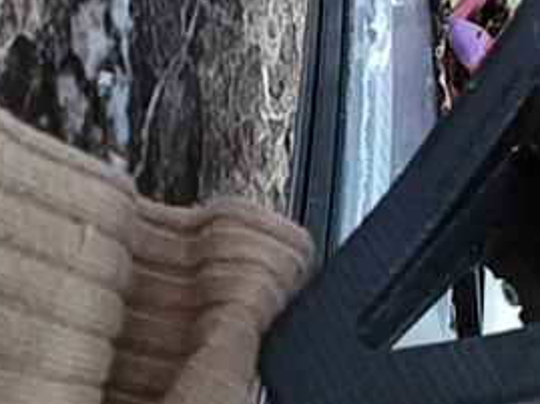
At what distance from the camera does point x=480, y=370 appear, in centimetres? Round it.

about 9 cm

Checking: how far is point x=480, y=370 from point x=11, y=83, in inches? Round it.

about 3 in

